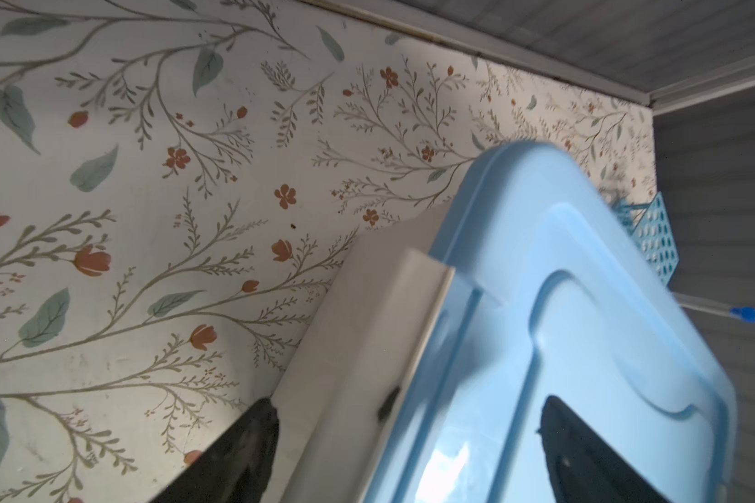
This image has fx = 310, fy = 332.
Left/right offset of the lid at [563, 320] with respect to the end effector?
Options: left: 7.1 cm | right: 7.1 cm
right: 7.1 cm
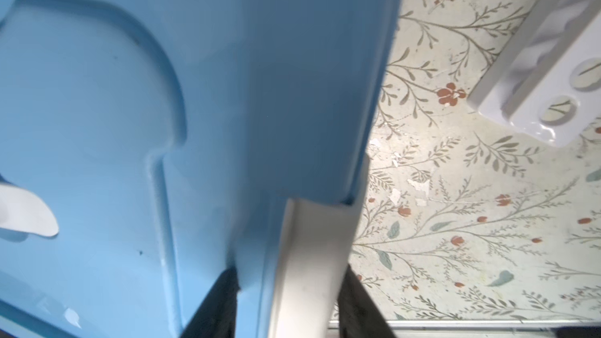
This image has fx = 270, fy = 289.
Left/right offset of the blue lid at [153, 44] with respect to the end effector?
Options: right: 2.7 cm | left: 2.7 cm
left: 2.7 cm
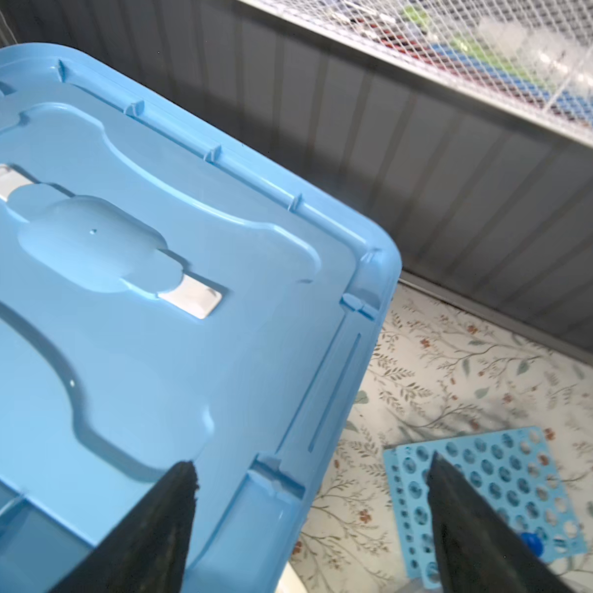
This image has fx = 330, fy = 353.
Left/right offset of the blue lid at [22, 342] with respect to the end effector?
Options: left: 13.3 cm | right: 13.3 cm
left: 13.3 cm
